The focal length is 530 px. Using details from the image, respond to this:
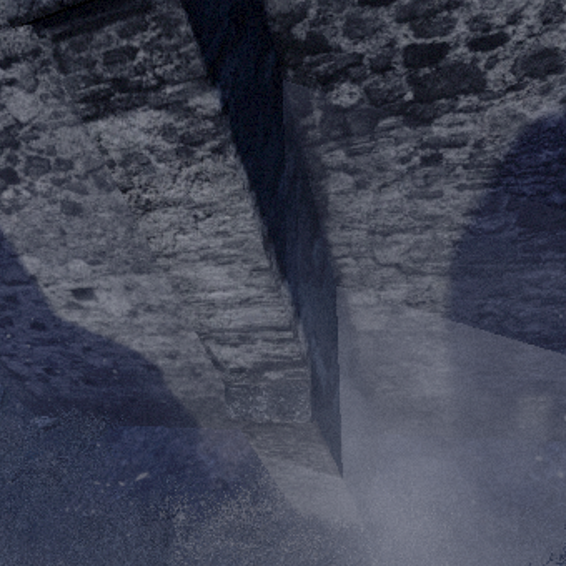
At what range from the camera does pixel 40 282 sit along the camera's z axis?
486cm

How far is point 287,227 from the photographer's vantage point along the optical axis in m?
3.09

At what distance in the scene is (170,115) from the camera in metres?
2.30

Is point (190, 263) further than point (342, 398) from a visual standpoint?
No

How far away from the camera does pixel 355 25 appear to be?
2.91 meters

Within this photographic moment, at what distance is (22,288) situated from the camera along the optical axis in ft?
16.4

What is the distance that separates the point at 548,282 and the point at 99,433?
5143mm

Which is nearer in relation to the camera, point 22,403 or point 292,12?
point 292,12

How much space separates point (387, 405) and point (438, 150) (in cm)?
277

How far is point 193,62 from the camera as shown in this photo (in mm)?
2136

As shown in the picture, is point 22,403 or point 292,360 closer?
point 292,360

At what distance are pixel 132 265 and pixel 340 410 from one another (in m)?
2.10

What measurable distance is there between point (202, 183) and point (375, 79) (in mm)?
1213

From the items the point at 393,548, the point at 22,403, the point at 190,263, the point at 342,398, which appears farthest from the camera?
the point at 22,403

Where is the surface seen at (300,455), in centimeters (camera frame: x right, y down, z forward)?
(12, 130, 387)

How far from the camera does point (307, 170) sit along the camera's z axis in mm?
3543

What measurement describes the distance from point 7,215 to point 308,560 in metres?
3.89

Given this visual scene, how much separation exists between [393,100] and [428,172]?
51 cm

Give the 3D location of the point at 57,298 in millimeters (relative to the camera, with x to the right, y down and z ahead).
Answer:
(-2193, 168, 4996)

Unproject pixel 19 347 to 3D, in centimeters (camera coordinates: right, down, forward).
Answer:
(-302, 74, 578)

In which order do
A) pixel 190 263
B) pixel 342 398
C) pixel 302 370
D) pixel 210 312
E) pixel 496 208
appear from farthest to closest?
pixel 342 398, pixel 496 208, pixel 302 370, pixel 210 312, pixel 190 263

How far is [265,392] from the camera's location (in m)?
3.46

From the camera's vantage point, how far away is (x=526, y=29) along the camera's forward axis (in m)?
2.81
